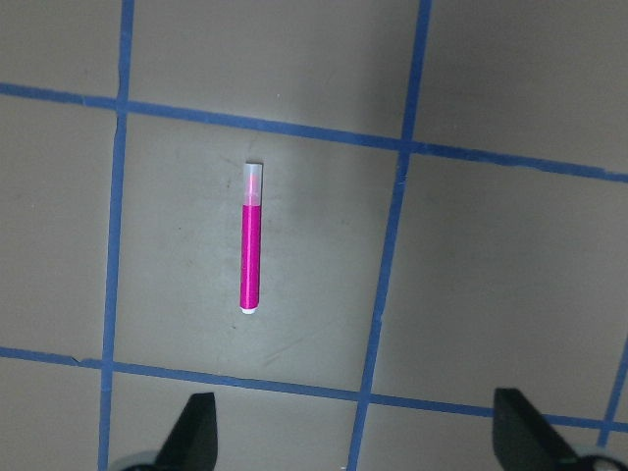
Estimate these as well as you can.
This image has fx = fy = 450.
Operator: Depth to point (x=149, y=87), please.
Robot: 379 mm.
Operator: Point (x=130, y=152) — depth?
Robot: I'd estimate 389 mm.
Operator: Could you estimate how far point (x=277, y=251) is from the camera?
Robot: Estimated at 407 mm.
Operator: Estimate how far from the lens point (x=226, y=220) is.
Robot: Roughly 401 mm.
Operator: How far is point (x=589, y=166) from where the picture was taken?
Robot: About 397 mm from the camera.
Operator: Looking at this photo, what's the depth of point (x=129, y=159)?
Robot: I'd estimate 390 mm.
